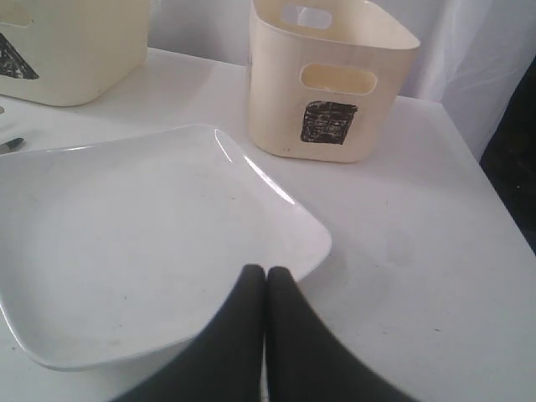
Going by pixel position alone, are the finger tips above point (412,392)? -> Yes.
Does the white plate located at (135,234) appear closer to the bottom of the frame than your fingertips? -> No.
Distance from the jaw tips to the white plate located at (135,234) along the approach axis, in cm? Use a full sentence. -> Along where the gripper points, the separation between its tips and the white plate located at (135,234) is 22.1 cm.
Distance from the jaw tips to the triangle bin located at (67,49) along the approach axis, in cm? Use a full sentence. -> Along where the gripper points, the separation between its tips and the triangle bin located at (67,49) is 38.1 cm.
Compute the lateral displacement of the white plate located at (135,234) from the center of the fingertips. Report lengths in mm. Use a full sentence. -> The off-center distance of the white plate located at (135,234) from the gripper centerline is 111 mm left.
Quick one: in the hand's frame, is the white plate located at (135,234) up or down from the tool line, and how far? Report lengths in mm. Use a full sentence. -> The up/down offset of the white plate located at (135,234) from the tool axis, in the tool frame, is 97 mm down.
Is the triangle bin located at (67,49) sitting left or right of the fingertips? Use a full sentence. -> From the hand's current position, the triangle bin located at (67,49) is to the left.
